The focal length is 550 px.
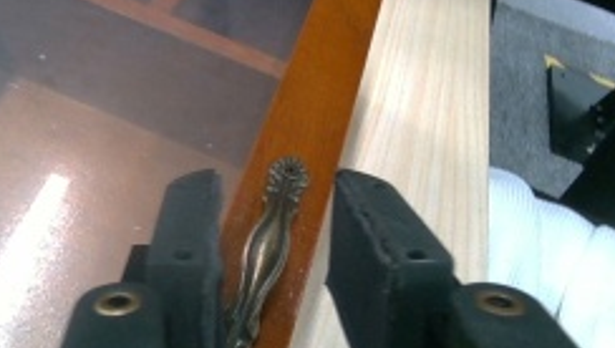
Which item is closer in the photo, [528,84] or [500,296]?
[500,296]

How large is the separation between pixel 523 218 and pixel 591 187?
7.64 inches

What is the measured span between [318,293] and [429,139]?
10.0cm

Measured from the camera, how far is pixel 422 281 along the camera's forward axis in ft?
0.252

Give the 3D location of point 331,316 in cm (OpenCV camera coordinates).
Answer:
(0.7, 4.8, 18.5)

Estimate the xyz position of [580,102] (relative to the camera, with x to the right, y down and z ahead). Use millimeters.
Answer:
(689, -183, 1523)

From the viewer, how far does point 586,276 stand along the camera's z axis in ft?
1.100

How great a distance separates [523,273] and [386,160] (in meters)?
0.134

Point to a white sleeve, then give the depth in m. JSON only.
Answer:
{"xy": [606, 296], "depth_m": 0.329}

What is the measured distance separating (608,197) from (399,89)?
1.018 feet

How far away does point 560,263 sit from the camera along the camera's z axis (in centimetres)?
33.7

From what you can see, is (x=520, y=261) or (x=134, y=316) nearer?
(x=134, y=316)

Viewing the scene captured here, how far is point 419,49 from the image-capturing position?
0.288 meters

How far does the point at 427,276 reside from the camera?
0.077m

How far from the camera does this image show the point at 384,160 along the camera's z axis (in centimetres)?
23.6

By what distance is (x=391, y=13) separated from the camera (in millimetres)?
296

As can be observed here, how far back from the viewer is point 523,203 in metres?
0.343

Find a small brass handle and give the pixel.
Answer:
[260,250]

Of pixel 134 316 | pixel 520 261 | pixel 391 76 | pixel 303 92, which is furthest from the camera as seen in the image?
pixel 520 261
